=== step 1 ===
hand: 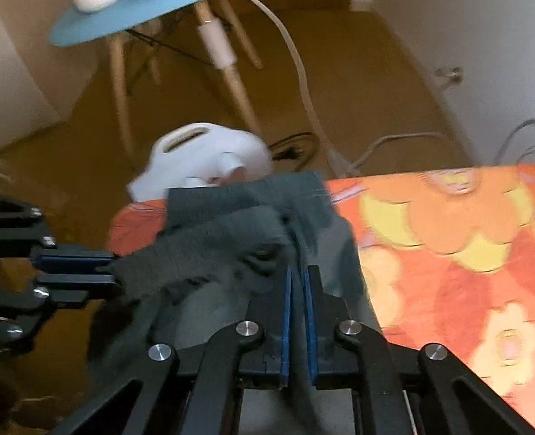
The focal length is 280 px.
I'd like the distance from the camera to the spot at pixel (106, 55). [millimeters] About 1013 mm.
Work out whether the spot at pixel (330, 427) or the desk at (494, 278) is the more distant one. The farther one is the desk at (494, 278).
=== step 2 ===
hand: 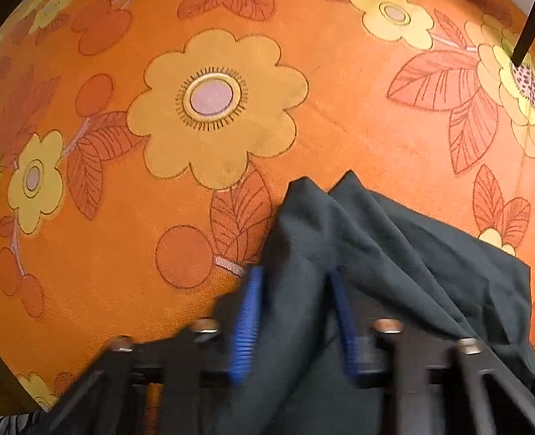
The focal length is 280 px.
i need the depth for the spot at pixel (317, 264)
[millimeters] Its depth is about 117 mm.
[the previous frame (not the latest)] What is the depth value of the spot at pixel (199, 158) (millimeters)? Roughly 356 mm from the viewpoint.
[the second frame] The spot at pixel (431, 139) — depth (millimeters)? Roughly 143 mm.
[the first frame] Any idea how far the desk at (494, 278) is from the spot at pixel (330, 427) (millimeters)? Best guess: 139 mm.
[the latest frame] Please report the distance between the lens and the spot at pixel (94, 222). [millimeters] Depth: 135 mm.
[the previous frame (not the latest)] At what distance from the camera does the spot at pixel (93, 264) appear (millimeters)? I'd estimate 130 mm.
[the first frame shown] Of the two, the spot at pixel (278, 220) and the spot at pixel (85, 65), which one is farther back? The spot at pixel (85, 65) is the farther one.
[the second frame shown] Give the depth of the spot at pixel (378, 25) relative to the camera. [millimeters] The camera is 151 mm from the spot at pixel (378, 25).
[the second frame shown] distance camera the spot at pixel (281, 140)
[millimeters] That's 141 mm.
